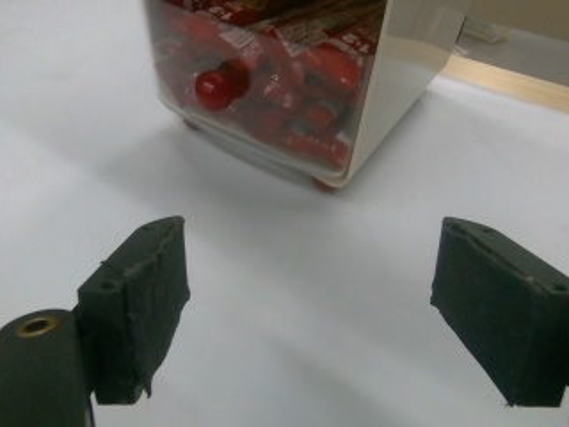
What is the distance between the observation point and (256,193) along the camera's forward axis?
206 mm

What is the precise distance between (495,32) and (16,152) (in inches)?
91.05

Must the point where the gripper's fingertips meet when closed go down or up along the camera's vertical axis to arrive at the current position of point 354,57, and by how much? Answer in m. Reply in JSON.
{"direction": "up", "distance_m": 0.066}

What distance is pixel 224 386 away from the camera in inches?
5.43

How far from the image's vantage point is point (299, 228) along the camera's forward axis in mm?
190

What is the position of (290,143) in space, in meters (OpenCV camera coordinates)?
(0.003, -0.033, 0.183)

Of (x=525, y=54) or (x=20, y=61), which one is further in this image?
(x=525, y=54)

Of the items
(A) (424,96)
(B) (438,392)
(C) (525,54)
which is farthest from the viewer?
(C) (525,54)

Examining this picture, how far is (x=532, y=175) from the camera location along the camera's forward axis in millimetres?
230

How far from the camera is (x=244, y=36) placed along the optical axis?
0.166 m

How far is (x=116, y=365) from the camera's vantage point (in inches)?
2.62

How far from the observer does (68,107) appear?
0.251 meters

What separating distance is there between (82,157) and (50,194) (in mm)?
31

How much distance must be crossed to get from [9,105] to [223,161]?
15.4cm

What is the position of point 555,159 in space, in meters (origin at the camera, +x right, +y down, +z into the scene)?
(0.168, -0.034, 0.242)

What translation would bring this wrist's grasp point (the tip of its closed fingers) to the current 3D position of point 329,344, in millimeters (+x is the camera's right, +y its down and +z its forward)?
(12, 45, 39)

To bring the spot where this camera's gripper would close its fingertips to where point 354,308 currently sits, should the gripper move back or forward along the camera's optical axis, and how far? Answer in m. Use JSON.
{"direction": "forward", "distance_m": 0.050}

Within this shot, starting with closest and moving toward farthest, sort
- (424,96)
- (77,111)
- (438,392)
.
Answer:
(438,392), (77,111), (424,96)

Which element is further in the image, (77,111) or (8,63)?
(8,63)

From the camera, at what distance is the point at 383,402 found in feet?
0.452

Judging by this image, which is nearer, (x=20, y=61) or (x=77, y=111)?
(x=77, y=111)

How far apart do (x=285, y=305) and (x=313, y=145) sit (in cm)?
7.3

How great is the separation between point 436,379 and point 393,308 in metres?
0.031

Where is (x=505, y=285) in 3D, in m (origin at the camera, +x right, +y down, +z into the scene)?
(0.042, 0.014, 0.073)

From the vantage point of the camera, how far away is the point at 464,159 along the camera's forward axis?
0.236 metres

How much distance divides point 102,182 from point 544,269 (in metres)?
0.199

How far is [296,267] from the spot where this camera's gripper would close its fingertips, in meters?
0.064
